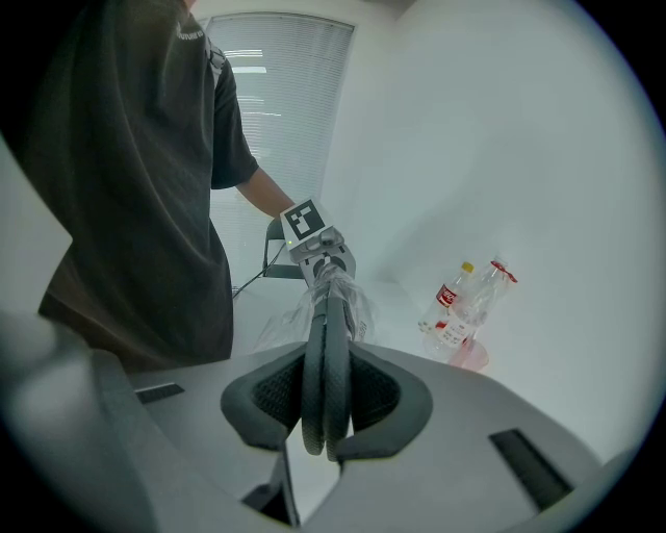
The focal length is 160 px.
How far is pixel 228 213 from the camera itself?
44.71 inches

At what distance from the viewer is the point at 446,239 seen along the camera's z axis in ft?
1.33

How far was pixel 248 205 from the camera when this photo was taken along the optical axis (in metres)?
1.12

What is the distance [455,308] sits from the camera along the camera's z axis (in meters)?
0.32

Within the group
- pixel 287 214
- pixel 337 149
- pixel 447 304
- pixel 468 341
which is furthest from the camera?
pixel 337 149

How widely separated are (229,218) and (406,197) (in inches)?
50.98

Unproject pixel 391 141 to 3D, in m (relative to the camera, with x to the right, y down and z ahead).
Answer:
(0.286, -0.582, 0.605)

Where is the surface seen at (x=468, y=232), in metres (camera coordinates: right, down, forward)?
(0.367, -0.084, 0.337)

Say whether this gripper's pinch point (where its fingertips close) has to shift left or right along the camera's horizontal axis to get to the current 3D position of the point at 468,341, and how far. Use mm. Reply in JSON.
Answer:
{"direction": "right", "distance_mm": 346}

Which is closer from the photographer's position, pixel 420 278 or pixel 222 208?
pixel 420 278

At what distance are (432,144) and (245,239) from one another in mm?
1401

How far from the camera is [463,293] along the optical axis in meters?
0.34

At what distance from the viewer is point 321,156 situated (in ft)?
3.31

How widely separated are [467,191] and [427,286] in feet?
1.05

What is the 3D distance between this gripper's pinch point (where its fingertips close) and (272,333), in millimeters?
288

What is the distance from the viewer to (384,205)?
0.71 meters

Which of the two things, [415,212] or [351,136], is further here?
[351,136]

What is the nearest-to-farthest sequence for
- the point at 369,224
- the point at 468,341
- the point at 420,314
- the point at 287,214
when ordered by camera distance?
the point at 287,214
the point at 468,341
the point at 420,314
the point at 369,224

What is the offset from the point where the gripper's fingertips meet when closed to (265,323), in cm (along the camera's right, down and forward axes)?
(-15.7, 9.6, 25.9)

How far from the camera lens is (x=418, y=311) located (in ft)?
1.67

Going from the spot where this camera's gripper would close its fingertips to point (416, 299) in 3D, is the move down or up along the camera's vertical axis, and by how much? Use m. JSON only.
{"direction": "down", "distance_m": 0.075}

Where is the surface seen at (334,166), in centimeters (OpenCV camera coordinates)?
(2.5, -71.7, 104.0)

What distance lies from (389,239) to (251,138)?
3.833 feet

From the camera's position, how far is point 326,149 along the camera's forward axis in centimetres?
98.5

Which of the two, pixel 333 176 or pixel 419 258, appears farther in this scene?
pixel 333 176

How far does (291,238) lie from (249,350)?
0.26 m

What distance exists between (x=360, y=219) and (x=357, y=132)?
62.0 centimetres
